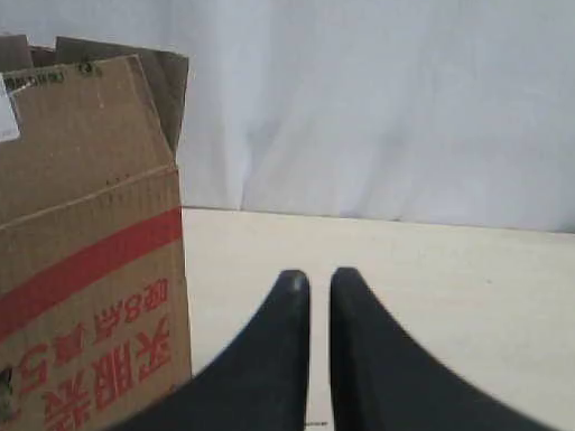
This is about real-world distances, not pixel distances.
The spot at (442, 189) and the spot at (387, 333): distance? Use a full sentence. Going straight from the spot at (442, 189) to the spot at (387, 333) covers 64.6 centimeters.
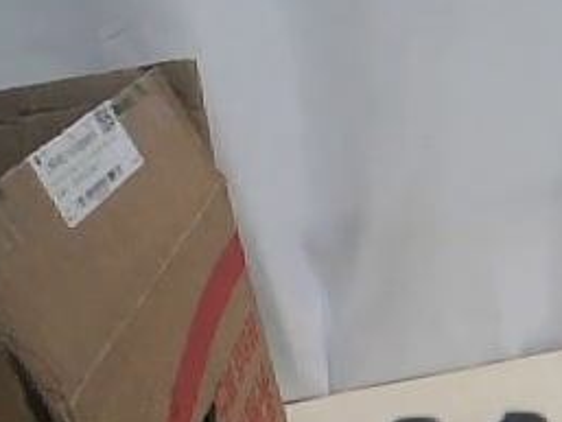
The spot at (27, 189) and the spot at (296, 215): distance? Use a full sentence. Going straight from the spot at (27, 189) to the spot at (296, 215) covers 34.4 centimeters.
